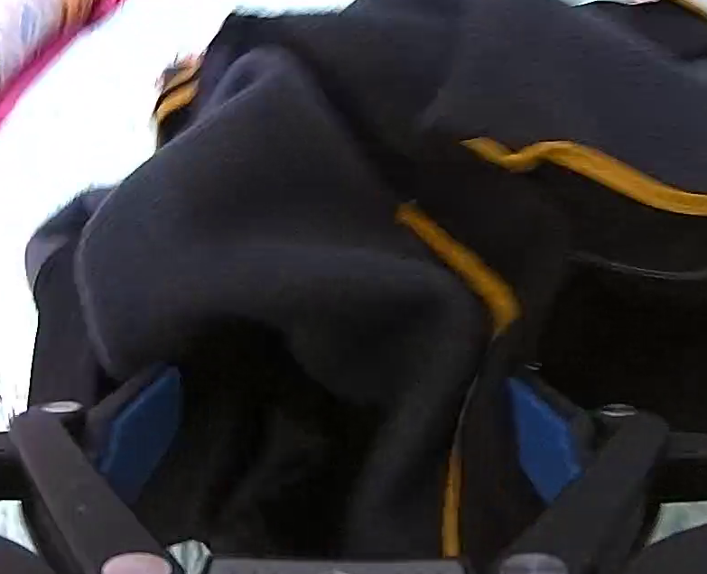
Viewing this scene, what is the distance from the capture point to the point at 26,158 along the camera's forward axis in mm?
741

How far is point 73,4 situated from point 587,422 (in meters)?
1.067

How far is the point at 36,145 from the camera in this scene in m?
0.757

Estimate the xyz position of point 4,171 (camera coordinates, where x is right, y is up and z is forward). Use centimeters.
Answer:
(-43.7, 13.7, 75.2)

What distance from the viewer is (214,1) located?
83.0cm

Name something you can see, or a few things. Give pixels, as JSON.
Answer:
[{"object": "garment", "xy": [517, 131]}]

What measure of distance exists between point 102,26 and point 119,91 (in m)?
0.284

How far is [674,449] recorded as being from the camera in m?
0.085

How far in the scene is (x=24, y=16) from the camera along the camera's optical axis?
2.730ft

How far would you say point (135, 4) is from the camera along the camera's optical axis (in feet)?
3.183

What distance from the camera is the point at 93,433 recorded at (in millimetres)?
94

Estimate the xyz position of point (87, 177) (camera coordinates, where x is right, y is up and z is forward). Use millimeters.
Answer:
(-266, 106, 627)

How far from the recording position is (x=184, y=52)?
0.744 meters
